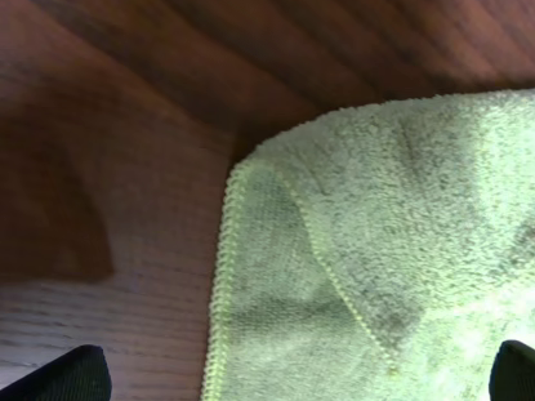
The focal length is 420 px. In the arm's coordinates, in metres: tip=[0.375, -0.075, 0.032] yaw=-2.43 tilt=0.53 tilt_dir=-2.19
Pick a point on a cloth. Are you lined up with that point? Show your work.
Cloth: pixel (450, 223)
Where the gripper would land: (220, 283)
Error right in the image ≈ 0.092 m
Error up in the image ≈ 0.005 m
Image right, in the arm's axes = (cos(yaw), sin(yaw)) = (cos(-2.43), sin(-2.43)) = (-0.757, -0.653)
Image up, in the arm's axes = (-sin(yaw), cos(yaw)) = (0.653, -0.757)
Move = error right * image right + error up * image up = 0.092 * (-0.757, -0.653) + 0.005 * (0.653, -0.757) = (-0.066, -0.064) m
New position = tip + move = (0.375, -0.075) + (-0.066, -0.064) = (0.309, -0.139) m
Distance to move = sqrt((-0.066)^2 + (-0.064)^2) = 0.092 m
Lined up (within 0.02 m)? 0.092 >= 0.02, so no
